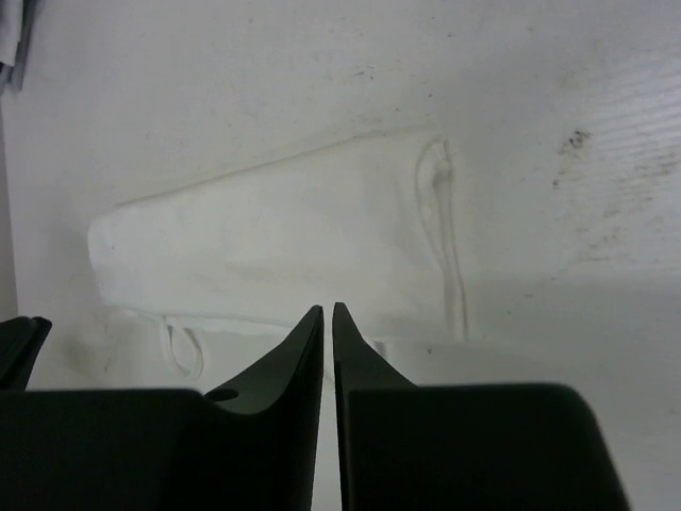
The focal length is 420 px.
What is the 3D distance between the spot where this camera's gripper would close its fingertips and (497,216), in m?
0.09

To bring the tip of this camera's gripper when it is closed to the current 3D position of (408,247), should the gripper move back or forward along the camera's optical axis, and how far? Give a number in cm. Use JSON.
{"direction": "forward", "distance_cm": 6.8}

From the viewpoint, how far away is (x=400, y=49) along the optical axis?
0.21 metres

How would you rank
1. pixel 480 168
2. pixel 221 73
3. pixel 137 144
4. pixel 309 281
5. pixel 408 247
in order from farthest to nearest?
pixel 137 144
pixel 221 73
pixel 309 281
pixel 408 247
pixel 480 168

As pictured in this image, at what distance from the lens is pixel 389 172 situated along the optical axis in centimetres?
22.1

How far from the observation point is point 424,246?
21.2cm

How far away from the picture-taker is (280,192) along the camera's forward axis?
0.27m

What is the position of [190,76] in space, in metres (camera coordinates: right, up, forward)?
(-0.116, 0.141, 0.319)

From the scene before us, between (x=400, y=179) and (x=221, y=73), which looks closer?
(x=400, y=179)

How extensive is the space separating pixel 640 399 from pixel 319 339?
137 mm

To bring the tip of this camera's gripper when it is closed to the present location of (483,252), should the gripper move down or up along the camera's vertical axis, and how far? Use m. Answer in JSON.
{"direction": "up", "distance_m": 0.022}

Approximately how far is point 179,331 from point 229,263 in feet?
0.30

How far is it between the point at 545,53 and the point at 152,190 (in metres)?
0.31

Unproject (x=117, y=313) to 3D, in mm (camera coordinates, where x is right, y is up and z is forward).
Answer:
(-225, -54, 417)

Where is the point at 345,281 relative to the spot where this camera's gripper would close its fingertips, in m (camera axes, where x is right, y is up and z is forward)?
(0.007, 0.006, 0.093)

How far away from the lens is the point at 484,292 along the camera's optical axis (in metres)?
0.20

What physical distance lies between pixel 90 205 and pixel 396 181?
14.42 inches

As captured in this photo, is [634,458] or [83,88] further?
[83,88]

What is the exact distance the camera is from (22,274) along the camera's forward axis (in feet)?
1.91

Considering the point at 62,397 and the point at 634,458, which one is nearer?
the point at 62,397

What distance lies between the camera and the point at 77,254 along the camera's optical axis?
1.528 feet

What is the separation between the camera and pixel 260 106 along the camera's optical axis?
276 millimetres

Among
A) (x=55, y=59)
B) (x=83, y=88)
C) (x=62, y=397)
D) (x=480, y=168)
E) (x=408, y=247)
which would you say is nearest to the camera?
(x=62, y=397)

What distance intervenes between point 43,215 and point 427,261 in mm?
524

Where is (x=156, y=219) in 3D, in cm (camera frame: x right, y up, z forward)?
(-16.0, 3.4, 35.9)

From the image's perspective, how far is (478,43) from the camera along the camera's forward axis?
18.9cm

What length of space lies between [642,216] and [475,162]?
7.0cm
